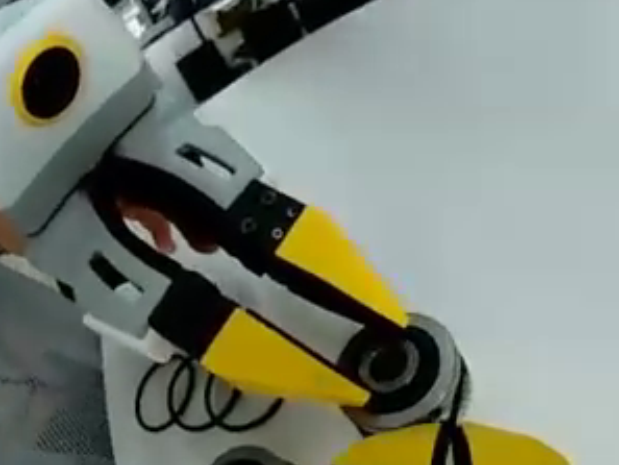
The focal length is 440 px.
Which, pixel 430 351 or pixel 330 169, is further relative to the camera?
pixel 330 169

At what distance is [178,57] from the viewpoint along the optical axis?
11.611 feet

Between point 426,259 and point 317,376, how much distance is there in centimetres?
8.1

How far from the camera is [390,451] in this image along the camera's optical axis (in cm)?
9.1

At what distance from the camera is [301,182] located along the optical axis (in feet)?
0.916

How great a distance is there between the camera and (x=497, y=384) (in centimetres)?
12.6

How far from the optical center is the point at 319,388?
0.391 feet

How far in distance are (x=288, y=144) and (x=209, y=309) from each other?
220mm

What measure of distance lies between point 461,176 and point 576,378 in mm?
120

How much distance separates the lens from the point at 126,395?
221 millimetres

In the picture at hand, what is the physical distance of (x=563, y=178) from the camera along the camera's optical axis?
0.558ft

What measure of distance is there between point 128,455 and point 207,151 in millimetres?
152

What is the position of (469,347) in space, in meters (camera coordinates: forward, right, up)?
(0.140, 0.053, -0.040)

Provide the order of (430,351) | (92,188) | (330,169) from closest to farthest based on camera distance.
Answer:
(430,351) → (92,188) → (330,169)

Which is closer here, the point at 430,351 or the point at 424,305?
the point at 430,351

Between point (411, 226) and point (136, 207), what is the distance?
0.126 m

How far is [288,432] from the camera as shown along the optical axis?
154 millimetres

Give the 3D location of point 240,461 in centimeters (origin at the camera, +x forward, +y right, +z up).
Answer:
(13.4, -2.8, -7.5)

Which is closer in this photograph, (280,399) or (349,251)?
(349,251)

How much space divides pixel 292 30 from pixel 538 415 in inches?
143.38

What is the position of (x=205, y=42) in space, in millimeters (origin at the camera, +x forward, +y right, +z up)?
(3516, -992, 1573)

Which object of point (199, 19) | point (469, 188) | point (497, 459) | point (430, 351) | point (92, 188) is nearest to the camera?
point (497, 459)

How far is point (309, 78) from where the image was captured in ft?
1.421
